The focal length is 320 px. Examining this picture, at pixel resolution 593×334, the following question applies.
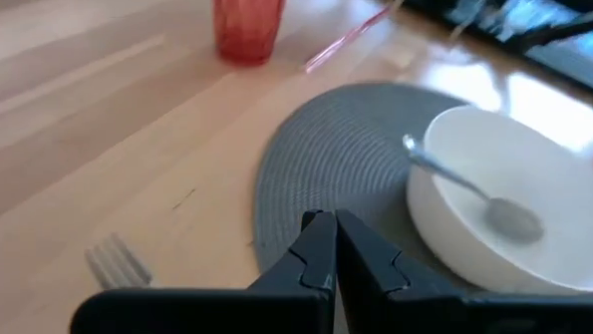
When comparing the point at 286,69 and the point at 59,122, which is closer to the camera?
the point at 59,122

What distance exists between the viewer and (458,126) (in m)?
0.286

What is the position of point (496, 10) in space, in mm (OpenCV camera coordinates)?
(360, -281, 578)

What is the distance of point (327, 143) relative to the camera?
1.000 ft

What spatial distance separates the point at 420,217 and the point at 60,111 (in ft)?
0.998

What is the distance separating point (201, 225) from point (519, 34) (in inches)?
22.80

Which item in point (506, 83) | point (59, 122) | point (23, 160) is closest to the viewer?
point (23, 160)

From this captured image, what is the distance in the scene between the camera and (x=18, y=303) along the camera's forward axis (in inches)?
6.95

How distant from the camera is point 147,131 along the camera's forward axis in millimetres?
272

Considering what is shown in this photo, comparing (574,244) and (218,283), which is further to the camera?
(574,244)

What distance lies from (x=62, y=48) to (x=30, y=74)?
0.046 metres

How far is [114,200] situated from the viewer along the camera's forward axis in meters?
0.226

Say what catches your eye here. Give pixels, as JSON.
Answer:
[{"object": "spoon", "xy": [460, 180]}]

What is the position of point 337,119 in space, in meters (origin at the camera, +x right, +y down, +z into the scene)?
(0.042, -0.049, 0.330)

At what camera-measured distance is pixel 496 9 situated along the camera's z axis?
1.904ft

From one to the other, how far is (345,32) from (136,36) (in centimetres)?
27.1

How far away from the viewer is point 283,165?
0.911ft

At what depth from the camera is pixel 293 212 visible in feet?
0.818
